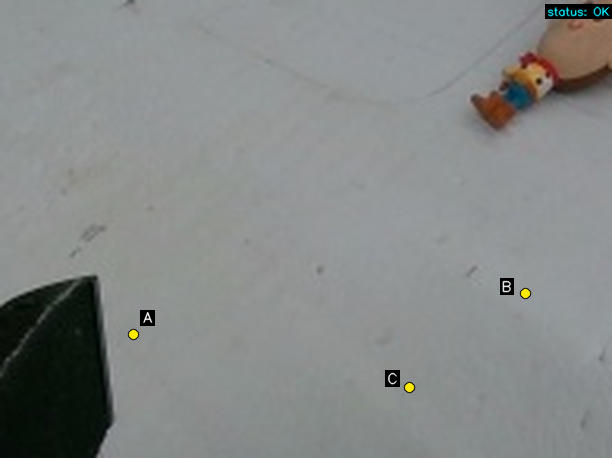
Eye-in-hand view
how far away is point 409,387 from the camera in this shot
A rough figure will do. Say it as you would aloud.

Seventeen centimetres

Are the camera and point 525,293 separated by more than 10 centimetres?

Yes

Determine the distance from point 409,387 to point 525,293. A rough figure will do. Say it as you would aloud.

Four centimetres

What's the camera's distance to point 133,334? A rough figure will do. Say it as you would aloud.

Twenty centimetres

